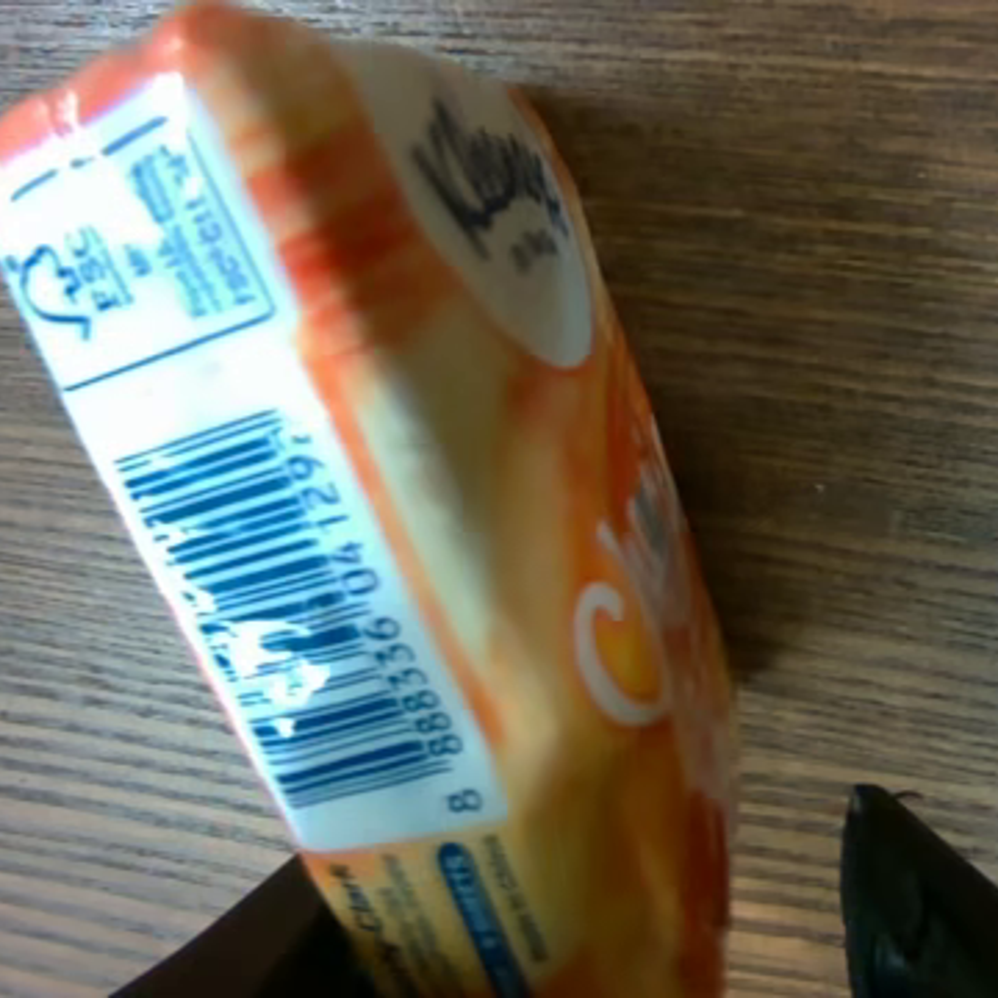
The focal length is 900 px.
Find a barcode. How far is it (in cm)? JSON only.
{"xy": [353, 719], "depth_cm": 5.7}
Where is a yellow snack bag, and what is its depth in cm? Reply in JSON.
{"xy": [273, 206], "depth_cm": 4.8}
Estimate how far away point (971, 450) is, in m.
0.094
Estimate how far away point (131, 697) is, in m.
0.136
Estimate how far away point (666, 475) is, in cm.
9.8
